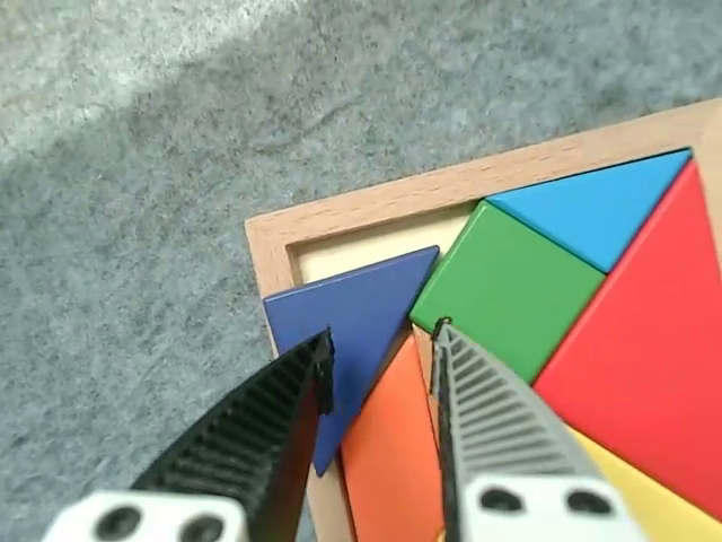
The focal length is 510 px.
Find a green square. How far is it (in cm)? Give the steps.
Pixel: (508, 285)
Edges: (444, 257), (564, 333)
Apparent size = sqrt((564 - 444)^2 + (333 - 257)^2) = 142 px
True size: about 3.4 cm
Depth = focal length * true size / apparent size = 510 * 3.4 / 142 = 12.2 cm
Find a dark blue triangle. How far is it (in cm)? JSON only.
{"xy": [364, 304], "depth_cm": 13.2}
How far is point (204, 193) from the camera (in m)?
0.15
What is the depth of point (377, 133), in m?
0.14
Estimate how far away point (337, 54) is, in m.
0.14
